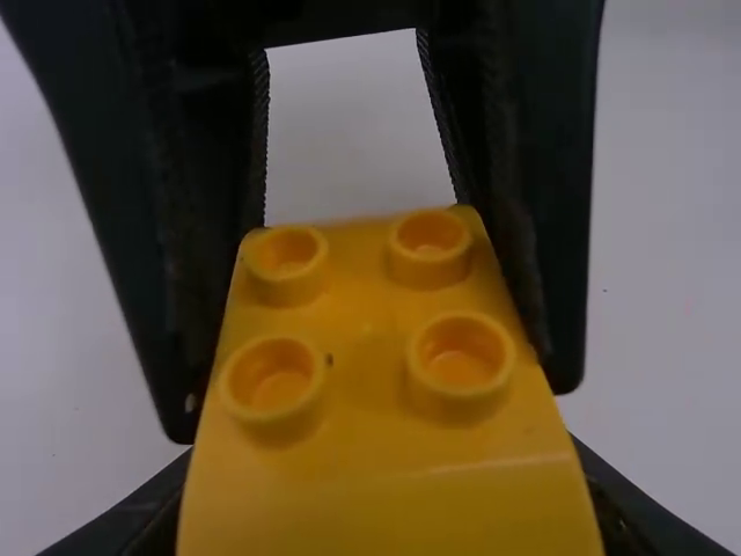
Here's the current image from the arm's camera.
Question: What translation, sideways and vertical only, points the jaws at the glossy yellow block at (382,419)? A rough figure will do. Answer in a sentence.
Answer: That's 0 mm left and 43 mm up.

